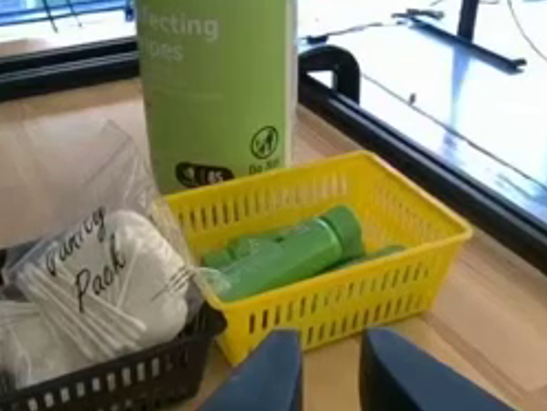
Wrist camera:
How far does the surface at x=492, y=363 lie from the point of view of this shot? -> Around 38.3 centimeters.
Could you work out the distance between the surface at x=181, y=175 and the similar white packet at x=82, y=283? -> Around 16.9 centimeters.
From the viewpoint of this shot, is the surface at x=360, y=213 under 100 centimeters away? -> Yes.
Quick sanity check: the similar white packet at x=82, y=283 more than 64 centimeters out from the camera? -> No.
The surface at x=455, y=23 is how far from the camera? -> Around 358.7 centimeters.
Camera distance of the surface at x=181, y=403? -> Around 35.6 centimeters.
